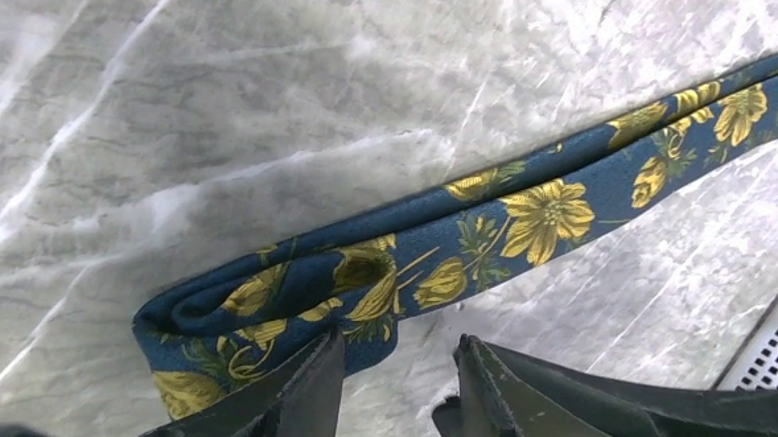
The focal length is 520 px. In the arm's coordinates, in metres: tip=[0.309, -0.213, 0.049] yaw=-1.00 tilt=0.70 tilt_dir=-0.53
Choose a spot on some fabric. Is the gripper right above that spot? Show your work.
Fabric: pixel (410, 258)
Spot straight below the gripper: (367, 312)
Gap right in the image ≈ 0.021 m
Gap up in the image ≈ 0.010 m
Image right, in the arm's axes = (cos(yaw), sin(yaw)) = (cos(-1.00), sin(-1.00)) = (0.540, -0.841)
Image up, in the arm's axes = (-sin(yaw), cos(yaw)) = (0.841, 0.540)
Move = gap right · image right + gap up · image up = 0.021 · (0.540, -0.841) + 0.010 · (0.841, 0.540) = (0.020, -0.012) m
Goal = tip + move = (0.309, -0.213) + (0.020, -0.012) = (0.329, -0.225) m
Distance to move = √(0.020² + (-0.012)²) = 0.023 m
Lined up (within 0.02 m)? 0.023 ≥ 0.02, so no
